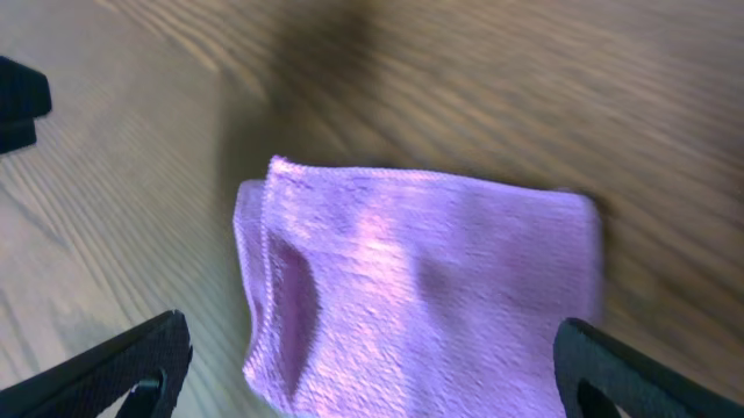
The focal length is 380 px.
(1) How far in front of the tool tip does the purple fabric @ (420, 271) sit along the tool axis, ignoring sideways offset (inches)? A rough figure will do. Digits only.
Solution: 3
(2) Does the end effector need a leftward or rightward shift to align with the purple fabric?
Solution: right
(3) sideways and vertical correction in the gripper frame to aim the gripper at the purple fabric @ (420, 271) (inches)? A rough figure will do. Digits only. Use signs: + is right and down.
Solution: 1, 1
